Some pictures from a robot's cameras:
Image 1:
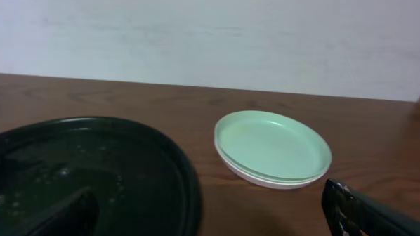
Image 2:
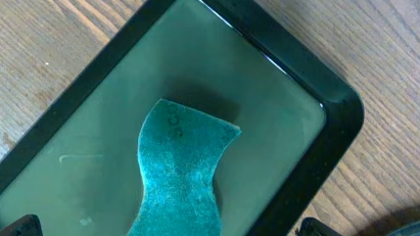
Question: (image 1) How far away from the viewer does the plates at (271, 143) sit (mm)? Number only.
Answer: 403

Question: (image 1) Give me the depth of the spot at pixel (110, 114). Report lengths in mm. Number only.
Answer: 460

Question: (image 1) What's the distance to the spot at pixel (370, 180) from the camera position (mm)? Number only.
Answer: 350

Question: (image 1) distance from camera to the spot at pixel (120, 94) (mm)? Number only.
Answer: 539

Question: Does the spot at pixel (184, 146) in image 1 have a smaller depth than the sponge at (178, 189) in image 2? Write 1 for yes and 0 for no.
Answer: 0

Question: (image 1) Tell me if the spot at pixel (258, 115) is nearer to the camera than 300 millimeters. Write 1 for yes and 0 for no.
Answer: 0

